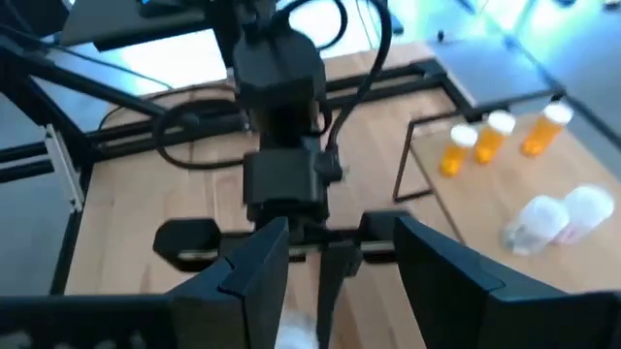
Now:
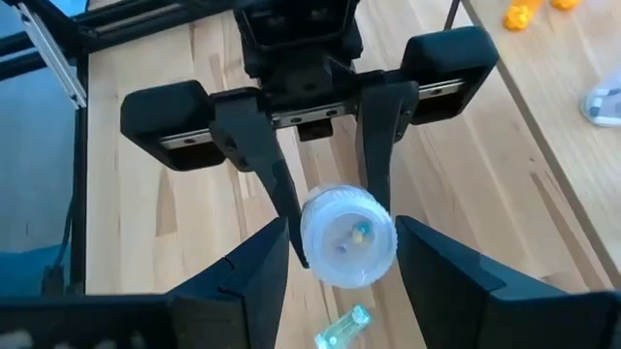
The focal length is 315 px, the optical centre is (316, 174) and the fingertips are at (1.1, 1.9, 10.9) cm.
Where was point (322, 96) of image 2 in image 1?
[297, 242]
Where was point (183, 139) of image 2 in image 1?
[194, 254]
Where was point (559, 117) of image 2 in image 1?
[485, 247]
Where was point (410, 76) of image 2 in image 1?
[361, 236]
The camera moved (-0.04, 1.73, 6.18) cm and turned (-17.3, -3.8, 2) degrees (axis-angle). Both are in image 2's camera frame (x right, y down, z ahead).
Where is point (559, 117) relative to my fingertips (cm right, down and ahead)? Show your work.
Match in image 1: (485, 247)
Lens distortion: small
Corrected for the turn = (485, 247) rotated by (17.3, 3.8, -2) degrees = (510, 145)
Disparity in x = 510 − 559 = -49 px
Pixels from centre = 510 − 316 = 194 px
Depth = (focal length × move right − pixels from centre × move ahead) ÷ disparity = (315 × (-0.04) − 194 × 6.18) ÷ (-49) = (-12.6 − 1198.92) ÷ (-49) = -1211.52 ÷ (-49) = 24.7 cm
Right of the camera ≈ 19.3 cm
Down from the camera ≈ -4.5 cm
From the fingertips = (right, down, depth) − fingertips = (19.3, -4.5, 24.7) − (1.1, 1.9, 10.9) = (18.2, -6.4, 13.8) cm
Between the fingers? no
